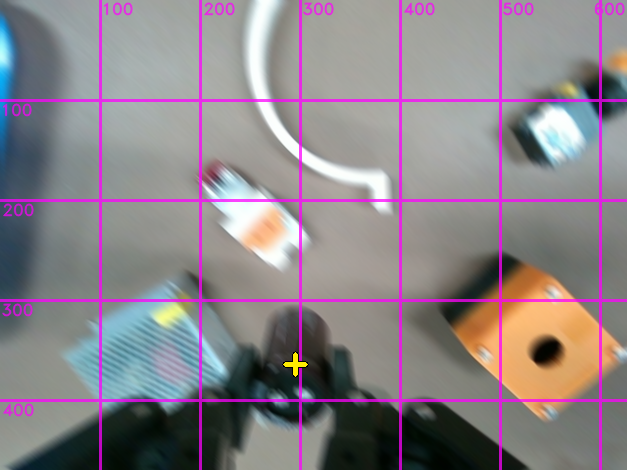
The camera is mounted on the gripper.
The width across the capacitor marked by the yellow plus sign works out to three centimetres.
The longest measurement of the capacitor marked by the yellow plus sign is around five centimetres.
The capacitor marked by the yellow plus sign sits fourteen centimetres from the camera.
